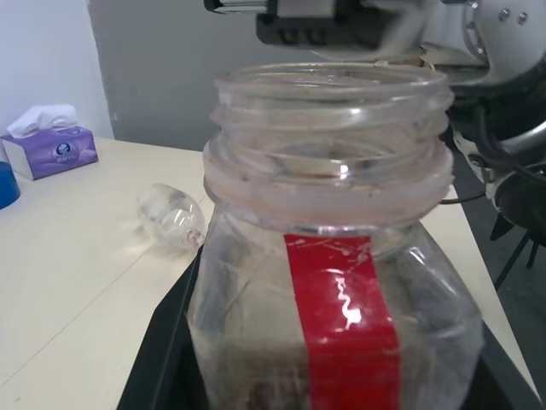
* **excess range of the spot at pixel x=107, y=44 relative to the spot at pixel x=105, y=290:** 16.9 inches.
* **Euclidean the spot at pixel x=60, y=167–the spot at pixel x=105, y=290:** 14.5 inches.
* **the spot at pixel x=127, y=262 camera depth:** 15.0 inches.
